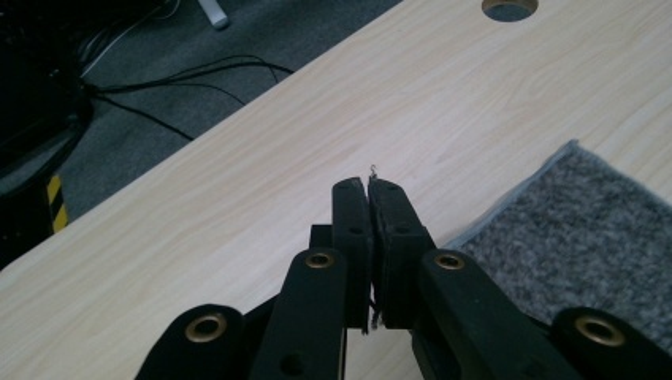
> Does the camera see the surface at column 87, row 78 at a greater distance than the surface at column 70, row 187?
yep
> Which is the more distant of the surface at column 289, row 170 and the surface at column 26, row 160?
the surface at column 26, row 160
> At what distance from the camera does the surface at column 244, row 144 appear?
32.1 cm
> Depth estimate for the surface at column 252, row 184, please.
29.8 cm
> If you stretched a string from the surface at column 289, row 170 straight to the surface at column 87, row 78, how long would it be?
170.0 cm
